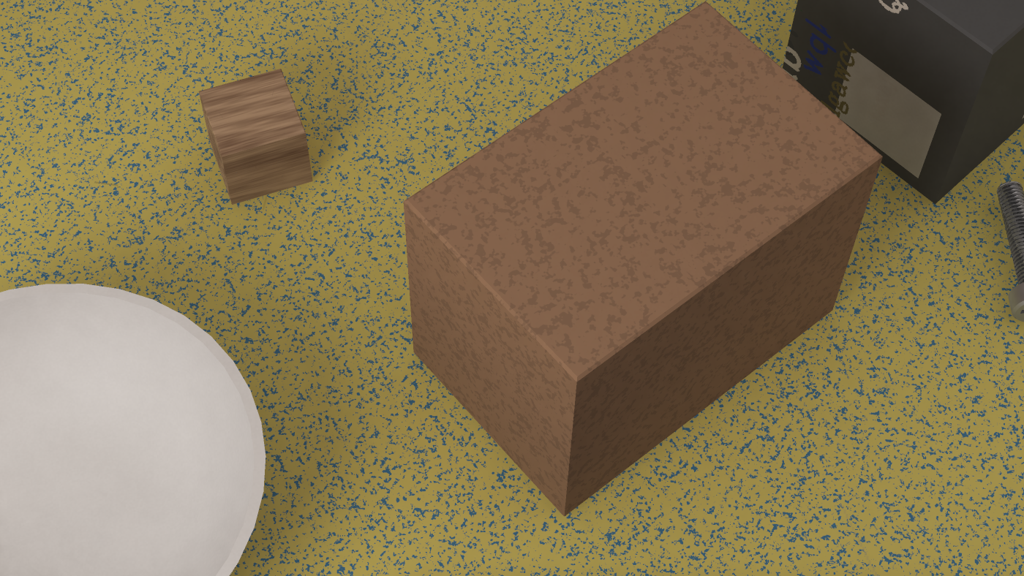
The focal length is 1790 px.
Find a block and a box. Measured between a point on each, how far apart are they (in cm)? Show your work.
Block: pixel (257, 136), depth ≈ 53.9 cm
Box: pixel (633, 251), depth ≈ 45.5 cm
Offset across the image ≈ 11.4 cm
Depth offset = 53.9 - 45.5 = 8.4 cm
Total distance = sqrt(offset across the image^2 + depth offset^2) = sqrt(11.4^2 + 8.4^2) = 14.2 cm
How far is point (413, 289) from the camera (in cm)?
49.7
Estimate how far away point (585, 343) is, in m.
0.440
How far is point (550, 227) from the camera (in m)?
0.458
